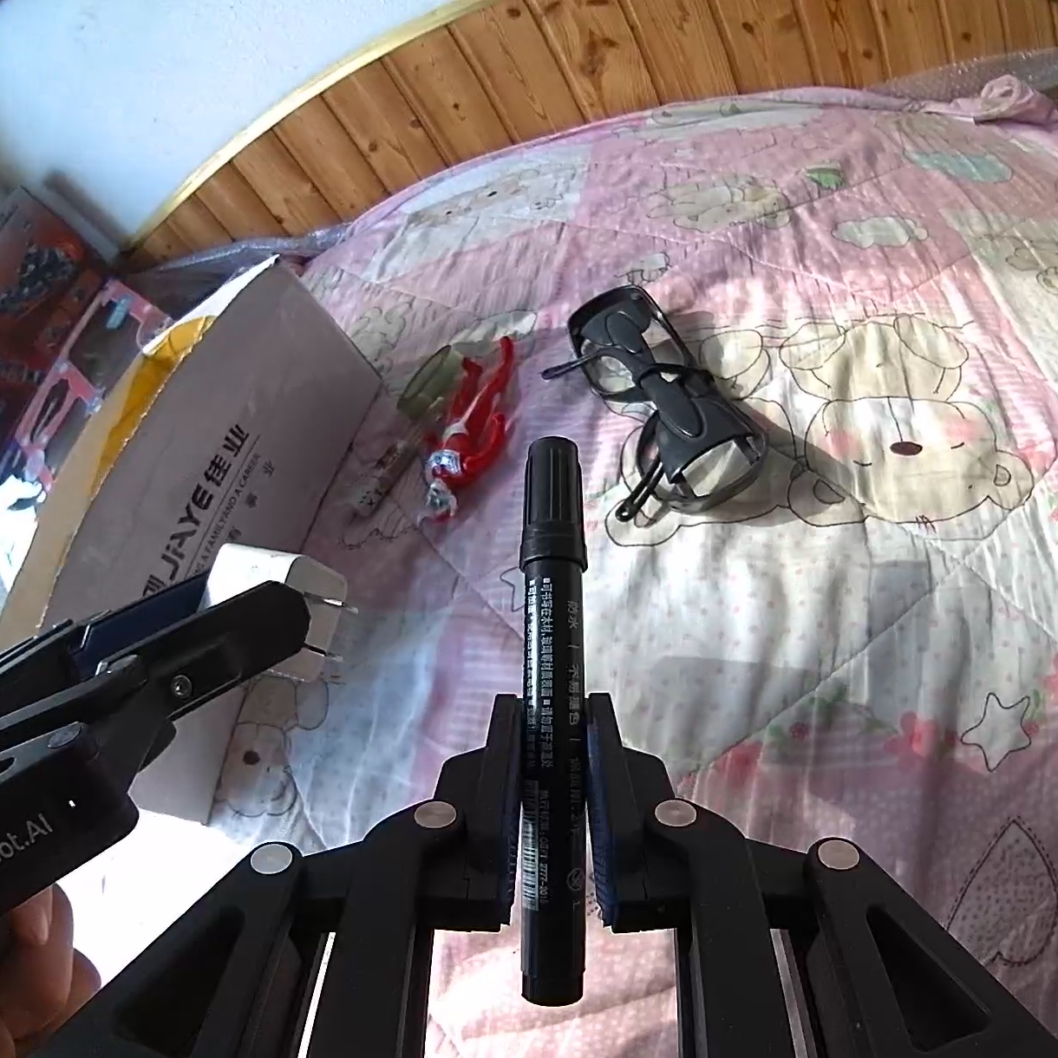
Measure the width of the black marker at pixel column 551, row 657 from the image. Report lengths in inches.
Roughly 0.5 in.

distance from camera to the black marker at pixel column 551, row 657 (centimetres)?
Roughly 11.3 cm.

